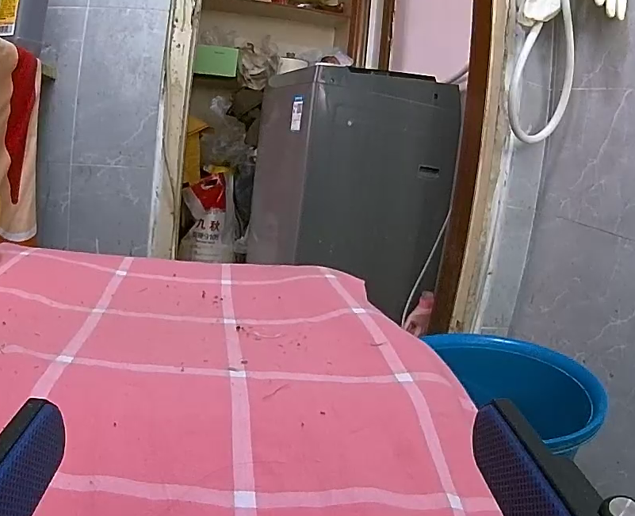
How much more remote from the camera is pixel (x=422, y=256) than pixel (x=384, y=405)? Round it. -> Roughly 121 cm.
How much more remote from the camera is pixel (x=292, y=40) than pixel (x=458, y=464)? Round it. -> Roughly 187 cm.
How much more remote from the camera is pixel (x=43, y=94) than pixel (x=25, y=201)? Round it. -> Roughly 12 cm.
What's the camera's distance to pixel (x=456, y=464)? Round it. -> Roughly 24 cm.
